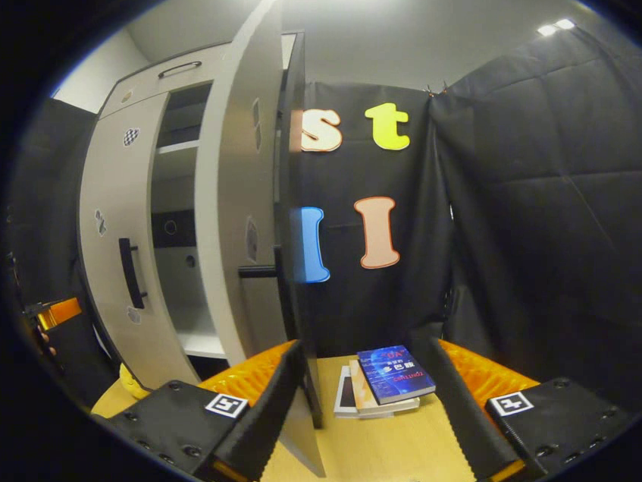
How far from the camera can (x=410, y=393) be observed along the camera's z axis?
0.48m

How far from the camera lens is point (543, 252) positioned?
43.9 cm

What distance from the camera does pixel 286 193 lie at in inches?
13.36

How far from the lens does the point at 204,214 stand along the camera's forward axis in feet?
0.42

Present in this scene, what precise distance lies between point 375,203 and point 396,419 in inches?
33.59

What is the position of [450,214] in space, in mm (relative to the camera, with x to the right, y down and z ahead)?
(523, -125, 881)

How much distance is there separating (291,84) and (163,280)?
0.75 m

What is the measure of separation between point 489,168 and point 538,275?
0.42m

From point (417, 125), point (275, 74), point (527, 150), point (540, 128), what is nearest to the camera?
point (275, 74)

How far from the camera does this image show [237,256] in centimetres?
16.0

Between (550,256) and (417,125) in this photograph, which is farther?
(417,125)

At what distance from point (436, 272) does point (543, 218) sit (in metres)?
0.53

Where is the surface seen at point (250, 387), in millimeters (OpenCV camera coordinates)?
(-35, 72, 87)

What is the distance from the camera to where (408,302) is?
3.110ft

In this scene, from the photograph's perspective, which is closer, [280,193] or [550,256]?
[280,193]

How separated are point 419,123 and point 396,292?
0.86 metres

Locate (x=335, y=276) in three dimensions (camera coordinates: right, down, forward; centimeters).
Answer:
(5.2, 15.3, 90.7)

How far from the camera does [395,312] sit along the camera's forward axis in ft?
3.14

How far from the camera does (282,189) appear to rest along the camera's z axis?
0.33m

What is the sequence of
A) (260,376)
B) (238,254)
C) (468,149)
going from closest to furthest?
(260,376)
(238,254)
(468,149)

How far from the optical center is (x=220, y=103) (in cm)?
12.1

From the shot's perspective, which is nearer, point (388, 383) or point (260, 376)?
point (260, 376)

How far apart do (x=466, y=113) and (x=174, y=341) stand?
1.18 m
